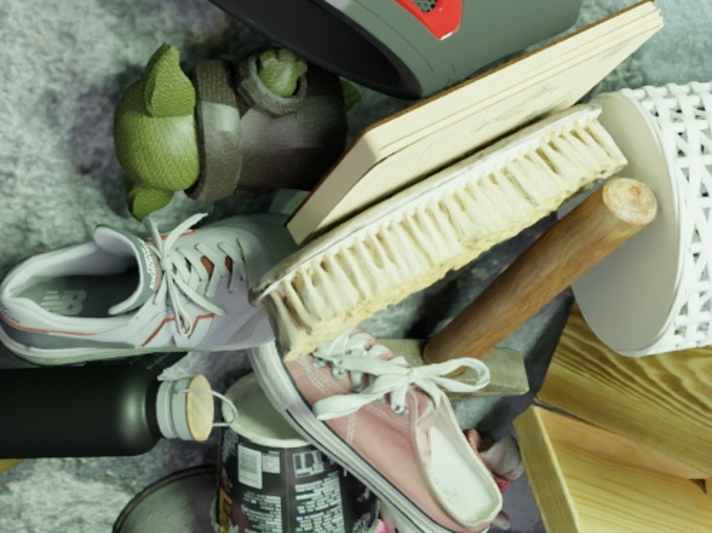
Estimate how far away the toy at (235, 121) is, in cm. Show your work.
Edges: (112, 132), (346, 132)
Actual size ≈ 14.5 cm
Apparent size = 346 - 112 = 234 px
Focal length ≈ 1310 px
Distance from the camera = focal length · actual size / apparent size = 1310 · 14.5 / 234 = 81.2 cm
